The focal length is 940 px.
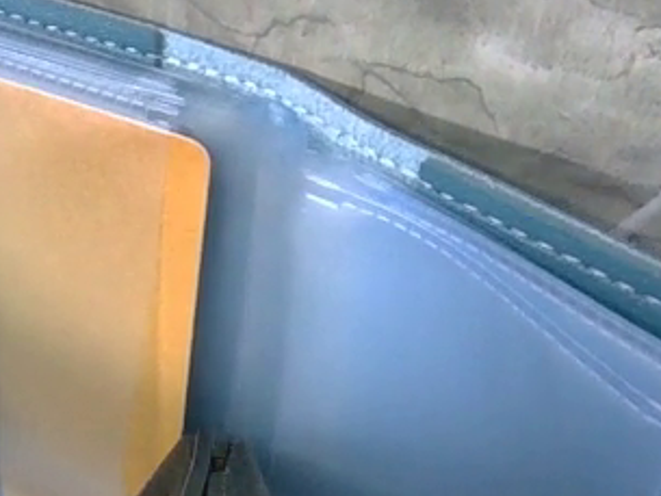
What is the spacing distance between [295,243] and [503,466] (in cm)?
4.0

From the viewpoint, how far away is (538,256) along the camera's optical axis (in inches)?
4.44

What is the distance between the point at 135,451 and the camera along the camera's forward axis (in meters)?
0.149

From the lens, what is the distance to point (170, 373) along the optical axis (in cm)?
13.8

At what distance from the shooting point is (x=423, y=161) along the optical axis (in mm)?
116

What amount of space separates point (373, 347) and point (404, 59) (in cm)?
3.7

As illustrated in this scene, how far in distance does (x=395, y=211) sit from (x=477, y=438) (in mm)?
32

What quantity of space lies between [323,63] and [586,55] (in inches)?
1.23

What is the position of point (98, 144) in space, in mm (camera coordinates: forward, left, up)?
(124, 31, 14)

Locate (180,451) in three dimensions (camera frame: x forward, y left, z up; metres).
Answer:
(0.129, 0.021, -0.029)

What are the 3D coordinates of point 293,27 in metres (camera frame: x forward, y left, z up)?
(0.119, 0.005, 0.027)

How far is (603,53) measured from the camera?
106mm

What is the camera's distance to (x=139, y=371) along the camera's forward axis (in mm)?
140

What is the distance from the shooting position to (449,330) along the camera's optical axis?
0.119 m

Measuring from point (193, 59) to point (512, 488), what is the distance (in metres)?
0.069

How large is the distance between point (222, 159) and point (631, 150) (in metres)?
0.049

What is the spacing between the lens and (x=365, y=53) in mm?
117

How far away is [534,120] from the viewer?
11.2 centimetres
